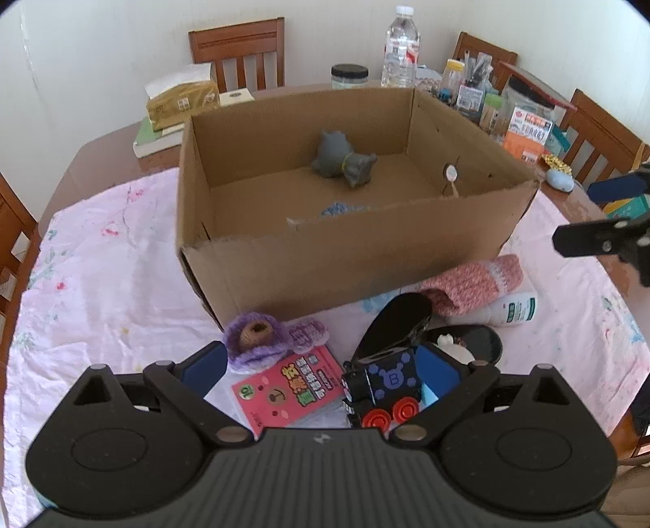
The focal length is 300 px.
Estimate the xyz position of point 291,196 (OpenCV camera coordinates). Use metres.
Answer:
(-0.034, -0.089, 0.340)

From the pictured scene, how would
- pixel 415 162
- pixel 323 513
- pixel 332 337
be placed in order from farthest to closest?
pixel 415 162 > pixel 332 337 > pixel 323 513

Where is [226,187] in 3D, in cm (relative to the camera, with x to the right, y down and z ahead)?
(-11.8, -10.7, 35.1)

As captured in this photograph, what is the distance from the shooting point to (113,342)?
0.726 ft

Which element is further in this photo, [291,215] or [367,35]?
[367,35]

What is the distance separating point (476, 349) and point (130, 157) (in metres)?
0.570

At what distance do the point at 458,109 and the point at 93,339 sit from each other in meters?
0.709

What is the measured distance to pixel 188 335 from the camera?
23.4 cm

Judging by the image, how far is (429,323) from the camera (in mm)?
225

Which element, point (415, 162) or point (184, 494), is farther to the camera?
point (415, 162)

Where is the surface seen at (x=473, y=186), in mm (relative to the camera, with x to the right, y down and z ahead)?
(168, -97, 297)

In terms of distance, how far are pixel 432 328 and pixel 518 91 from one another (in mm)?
418

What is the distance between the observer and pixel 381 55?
45.09 inches

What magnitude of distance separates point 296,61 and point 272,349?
1323 mm

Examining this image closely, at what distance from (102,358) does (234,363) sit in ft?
0.479

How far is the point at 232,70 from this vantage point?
993mm

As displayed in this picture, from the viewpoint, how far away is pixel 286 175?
365mm

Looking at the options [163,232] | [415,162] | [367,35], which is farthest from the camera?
[367,35]

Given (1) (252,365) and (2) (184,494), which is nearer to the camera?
(2) (184,494)

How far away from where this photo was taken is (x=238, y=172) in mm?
349

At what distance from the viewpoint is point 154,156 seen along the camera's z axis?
41.8 centimetres

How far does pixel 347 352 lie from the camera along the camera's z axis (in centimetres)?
22.9

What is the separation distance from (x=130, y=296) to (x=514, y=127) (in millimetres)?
578
